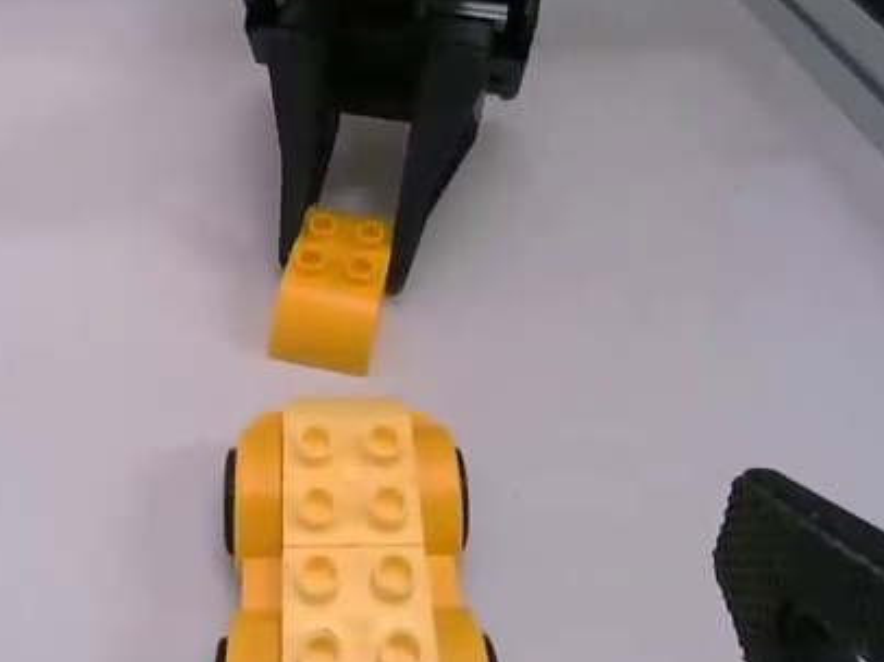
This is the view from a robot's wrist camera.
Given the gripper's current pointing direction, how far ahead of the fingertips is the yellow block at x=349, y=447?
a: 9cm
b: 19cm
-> a
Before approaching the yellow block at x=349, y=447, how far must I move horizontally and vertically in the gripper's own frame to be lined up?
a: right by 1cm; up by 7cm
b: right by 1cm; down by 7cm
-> b
